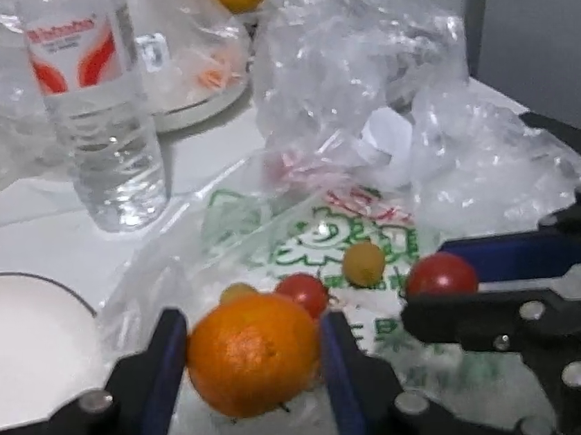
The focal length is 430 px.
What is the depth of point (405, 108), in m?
0.276
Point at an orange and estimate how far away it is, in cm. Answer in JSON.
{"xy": [254, 349], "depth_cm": 10.9}
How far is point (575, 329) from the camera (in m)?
0.077
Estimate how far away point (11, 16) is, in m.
0.229
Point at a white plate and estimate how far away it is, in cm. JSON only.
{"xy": [23, 333], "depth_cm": 21.2}
